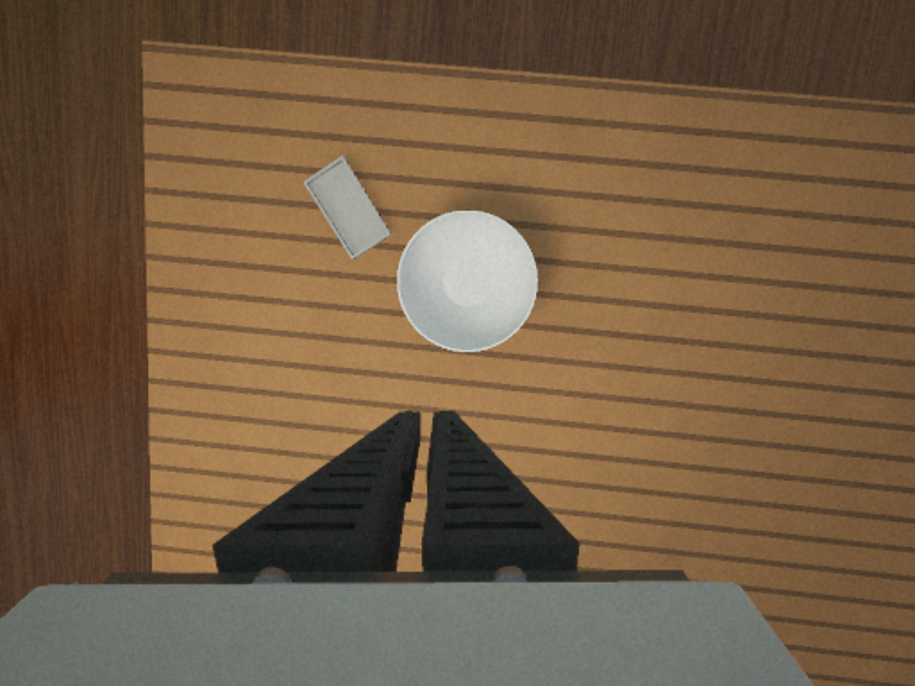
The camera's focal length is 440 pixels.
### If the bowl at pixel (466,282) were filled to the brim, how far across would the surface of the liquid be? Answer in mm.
141 millimeters

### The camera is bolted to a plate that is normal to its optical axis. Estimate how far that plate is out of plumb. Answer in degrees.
81 degrees

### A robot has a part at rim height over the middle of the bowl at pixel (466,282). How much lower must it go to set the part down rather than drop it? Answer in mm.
60 millimeters

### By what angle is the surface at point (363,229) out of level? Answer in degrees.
0 degrees

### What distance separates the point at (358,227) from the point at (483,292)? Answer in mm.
163 millimeters

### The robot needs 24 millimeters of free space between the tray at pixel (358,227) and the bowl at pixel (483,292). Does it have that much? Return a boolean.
true

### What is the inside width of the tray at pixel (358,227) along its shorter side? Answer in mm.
48 millimeters

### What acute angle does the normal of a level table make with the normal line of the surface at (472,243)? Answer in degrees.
36 degrees

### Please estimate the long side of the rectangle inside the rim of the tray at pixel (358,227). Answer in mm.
95 millimeters

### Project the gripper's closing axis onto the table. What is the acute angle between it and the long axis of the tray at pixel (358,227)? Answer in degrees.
59 degrees

